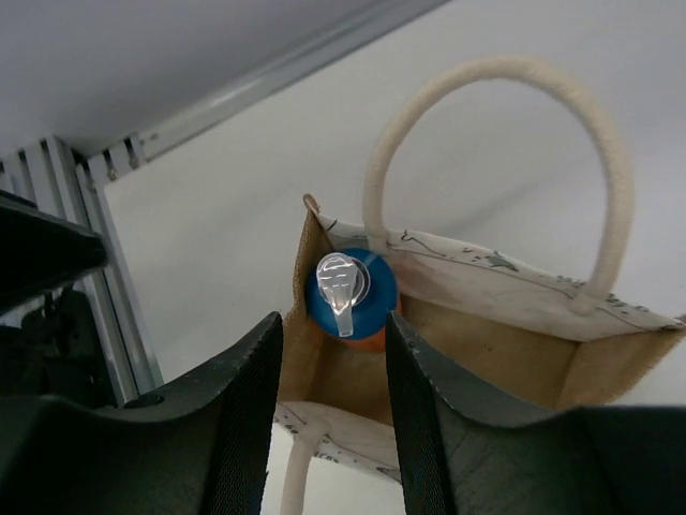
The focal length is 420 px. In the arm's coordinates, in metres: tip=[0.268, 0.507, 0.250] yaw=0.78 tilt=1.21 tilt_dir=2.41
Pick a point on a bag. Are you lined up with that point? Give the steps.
Bag: pixel (590, 338)
Where the gripper would land if lowered straight down: (351, 340)
Error right in the picture ≈ 0.156 m
Error up in the picture ≈ 0.014 m
Picture right, in the arm's axes = (cos(yaw), sin(yaw)) = (cos(0.78), sin(0.78)) = (0.711, 0.703)
Picture up, in the arm's axes = (-sin(yaw), cos(yaw)) = (-0.703, 0.711)
Move = error right × picture right + error up × picture up = 0.156 × (0.711, 0.703) + 0.014 × (-0.703, 0.711) = (0.101, 0.120) m
New position = tip + move = (0.268, 0.507) + (0.101, 0.120) = (0.369, 0.627) m
Distance to move = √(0.101² + 0.120²) = 0.157 m
Lined up (within 0.02 m)? 0.157 ≥ 0.02, so no
